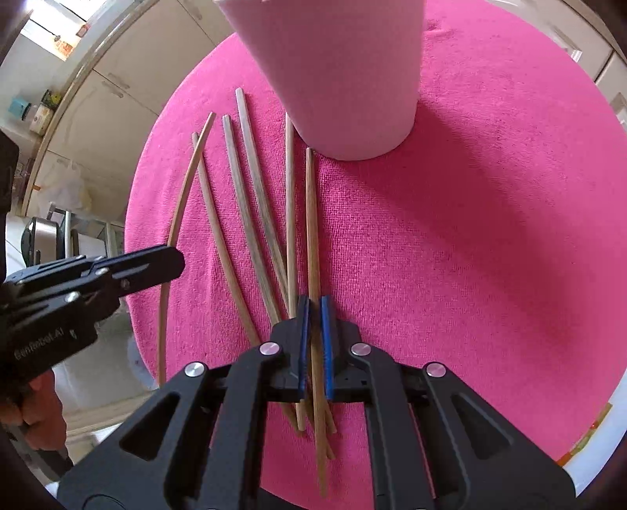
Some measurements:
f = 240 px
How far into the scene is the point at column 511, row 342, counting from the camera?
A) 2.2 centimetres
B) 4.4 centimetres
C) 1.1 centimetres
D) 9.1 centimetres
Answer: D
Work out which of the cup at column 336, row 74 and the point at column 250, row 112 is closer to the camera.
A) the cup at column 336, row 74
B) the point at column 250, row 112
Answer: A
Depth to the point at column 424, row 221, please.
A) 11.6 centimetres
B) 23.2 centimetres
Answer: A
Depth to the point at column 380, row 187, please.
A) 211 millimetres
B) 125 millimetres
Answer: B
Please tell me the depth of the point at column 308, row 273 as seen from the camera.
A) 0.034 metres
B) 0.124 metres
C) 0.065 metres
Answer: B
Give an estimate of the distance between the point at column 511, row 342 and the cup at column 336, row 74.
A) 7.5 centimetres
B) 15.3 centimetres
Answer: B
